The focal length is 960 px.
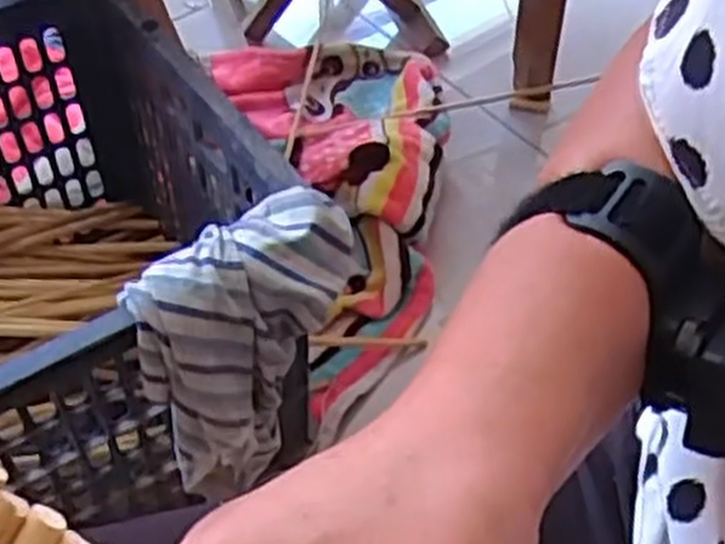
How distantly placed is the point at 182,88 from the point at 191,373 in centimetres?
22.2

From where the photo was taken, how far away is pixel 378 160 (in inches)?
33.79

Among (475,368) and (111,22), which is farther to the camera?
(111,22)

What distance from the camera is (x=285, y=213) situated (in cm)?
55.5

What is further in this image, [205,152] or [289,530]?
[205,152]

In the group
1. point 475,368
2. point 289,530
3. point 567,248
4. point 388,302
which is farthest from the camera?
point 388,302

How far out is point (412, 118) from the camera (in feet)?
3.070

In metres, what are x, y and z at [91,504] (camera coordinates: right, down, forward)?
(-0.178, 0.152, 0.624)

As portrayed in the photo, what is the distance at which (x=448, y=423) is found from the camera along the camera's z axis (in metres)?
0.226

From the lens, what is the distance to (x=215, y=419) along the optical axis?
545mm

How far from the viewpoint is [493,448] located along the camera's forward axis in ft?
0.727

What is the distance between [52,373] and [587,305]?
13.47 inches

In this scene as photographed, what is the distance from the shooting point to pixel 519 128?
1015 mm

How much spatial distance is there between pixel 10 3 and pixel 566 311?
1.853 feet

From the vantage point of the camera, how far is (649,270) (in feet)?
0.897

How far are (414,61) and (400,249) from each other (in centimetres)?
26.3

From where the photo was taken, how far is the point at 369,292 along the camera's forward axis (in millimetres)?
863

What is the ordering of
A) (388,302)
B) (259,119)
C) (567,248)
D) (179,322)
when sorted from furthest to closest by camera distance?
(259,119) → (388,302) → (179,322) → (567,248)

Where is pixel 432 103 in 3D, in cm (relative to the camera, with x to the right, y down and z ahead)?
(7.0, -16.9, 95.9)

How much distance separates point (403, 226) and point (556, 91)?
278 millimetres

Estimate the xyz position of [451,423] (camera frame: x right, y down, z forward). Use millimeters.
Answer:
(21, 35, 226)

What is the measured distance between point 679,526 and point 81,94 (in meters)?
0.606

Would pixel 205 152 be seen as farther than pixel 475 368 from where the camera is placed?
Yes
